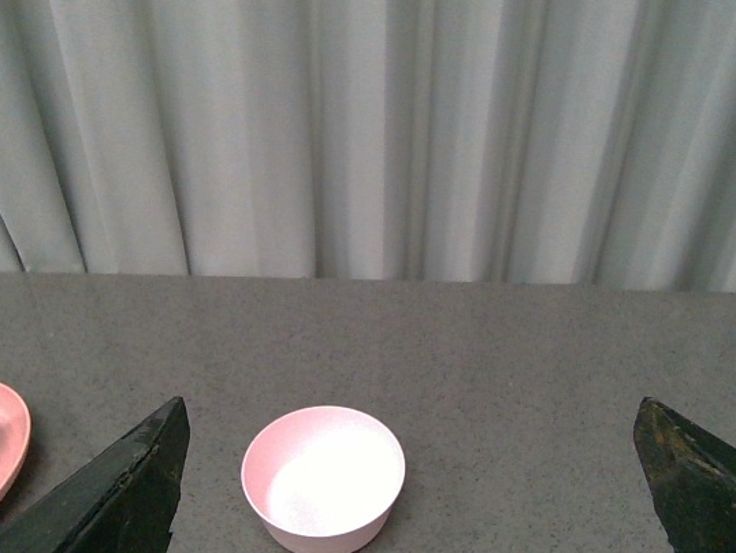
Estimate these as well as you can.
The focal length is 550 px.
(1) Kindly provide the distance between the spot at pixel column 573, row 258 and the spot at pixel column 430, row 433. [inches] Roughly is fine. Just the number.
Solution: 14
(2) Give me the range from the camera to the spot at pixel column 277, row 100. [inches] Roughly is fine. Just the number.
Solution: 24
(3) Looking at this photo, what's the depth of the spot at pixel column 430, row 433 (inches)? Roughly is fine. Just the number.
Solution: 19
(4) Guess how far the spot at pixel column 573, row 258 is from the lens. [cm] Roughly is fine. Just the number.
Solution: 73
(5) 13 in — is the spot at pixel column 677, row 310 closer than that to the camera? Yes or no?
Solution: No.
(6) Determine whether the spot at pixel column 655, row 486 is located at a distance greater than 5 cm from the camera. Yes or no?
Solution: Yes.
